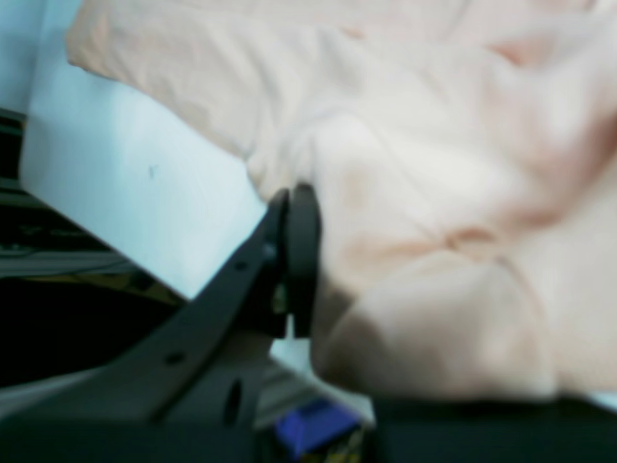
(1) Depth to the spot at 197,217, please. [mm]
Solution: 303 millimetres
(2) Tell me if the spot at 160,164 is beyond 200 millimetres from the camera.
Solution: yes
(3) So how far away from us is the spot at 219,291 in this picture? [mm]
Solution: 77 millimetres
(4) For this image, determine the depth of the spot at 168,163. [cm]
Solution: 33.3 centimetres
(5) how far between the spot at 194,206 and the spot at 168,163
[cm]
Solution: 6.0 centimetres
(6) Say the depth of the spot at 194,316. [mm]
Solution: 69 millimetres
